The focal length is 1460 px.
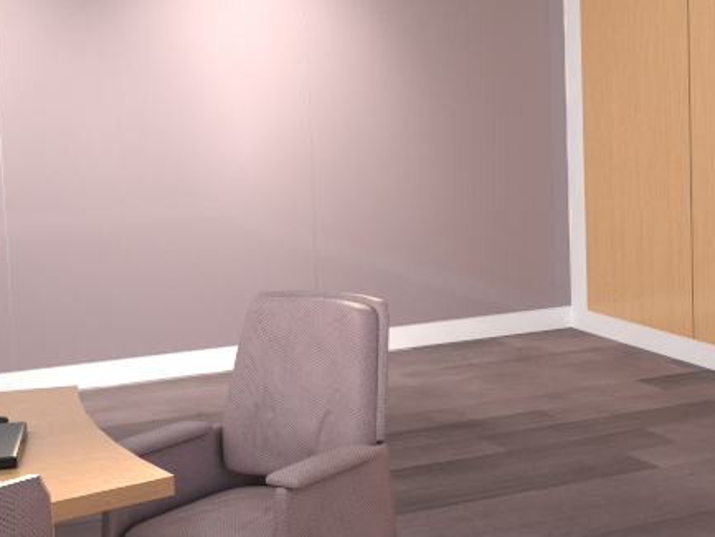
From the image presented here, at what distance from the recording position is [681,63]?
7194 millimetres

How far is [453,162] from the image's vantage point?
8.13m

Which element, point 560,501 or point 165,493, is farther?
point 560,501

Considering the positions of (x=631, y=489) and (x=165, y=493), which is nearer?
(x=165, y=493)

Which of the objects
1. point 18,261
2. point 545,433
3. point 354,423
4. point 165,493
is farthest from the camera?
point 18,261

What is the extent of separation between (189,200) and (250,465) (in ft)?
12.2

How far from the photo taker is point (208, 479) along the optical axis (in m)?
4.09

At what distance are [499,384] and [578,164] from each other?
5.65ft

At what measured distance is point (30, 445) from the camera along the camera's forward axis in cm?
337

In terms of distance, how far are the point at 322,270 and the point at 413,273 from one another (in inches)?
20.8

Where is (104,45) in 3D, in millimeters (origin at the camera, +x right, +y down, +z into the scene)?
(-1234, -1101, 7379)

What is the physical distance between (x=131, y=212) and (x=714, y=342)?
2.99 metres

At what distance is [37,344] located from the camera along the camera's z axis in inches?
293

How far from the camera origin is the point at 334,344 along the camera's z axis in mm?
3899

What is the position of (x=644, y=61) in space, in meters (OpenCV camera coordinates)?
(1.50, -1.08, 7.51)

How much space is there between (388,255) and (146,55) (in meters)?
1.68

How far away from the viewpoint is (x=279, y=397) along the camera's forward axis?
400 centimetres

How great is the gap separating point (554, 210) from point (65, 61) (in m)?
2.84

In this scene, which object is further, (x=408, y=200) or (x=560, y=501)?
(x=408, y=200)

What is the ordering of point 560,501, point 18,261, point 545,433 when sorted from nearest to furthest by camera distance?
point 560,501, point 545,433, point 18,261

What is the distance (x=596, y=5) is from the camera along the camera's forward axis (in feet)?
26.0

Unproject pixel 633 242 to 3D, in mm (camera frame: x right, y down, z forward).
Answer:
(1481, -140, 7781)

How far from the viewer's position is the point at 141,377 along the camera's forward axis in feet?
25.1
